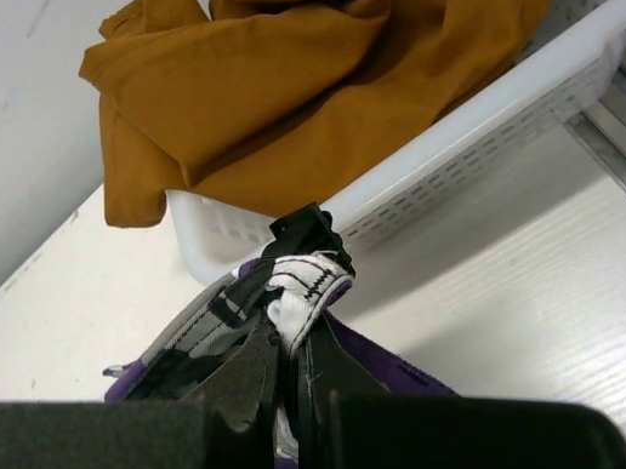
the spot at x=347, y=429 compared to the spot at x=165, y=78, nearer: the spot at x=347, y=429
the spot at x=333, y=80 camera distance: 0.274 m
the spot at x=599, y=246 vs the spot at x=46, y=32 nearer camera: the spot at x=599, y=246
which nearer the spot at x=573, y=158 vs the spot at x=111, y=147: the spot at x=573, y=158
